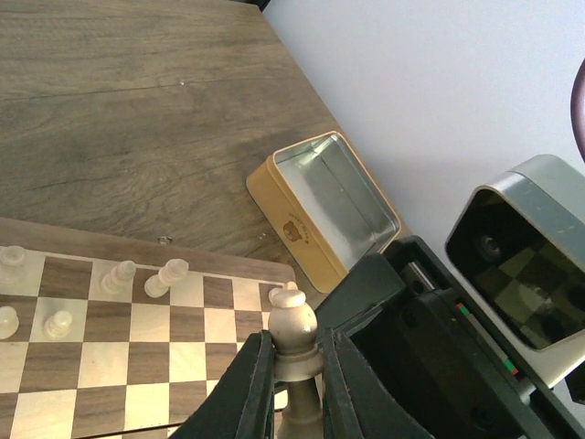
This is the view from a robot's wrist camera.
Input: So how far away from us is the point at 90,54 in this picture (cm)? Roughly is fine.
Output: ~39 centimetres
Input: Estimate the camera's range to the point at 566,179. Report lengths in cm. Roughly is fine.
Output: ~9 centimetres
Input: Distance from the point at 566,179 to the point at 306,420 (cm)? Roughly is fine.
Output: ~9 centimetres
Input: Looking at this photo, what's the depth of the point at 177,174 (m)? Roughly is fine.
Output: ~0.39 metres
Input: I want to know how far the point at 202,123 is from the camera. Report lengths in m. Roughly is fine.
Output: ~0.45 metres
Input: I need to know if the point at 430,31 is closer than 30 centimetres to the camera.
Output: no
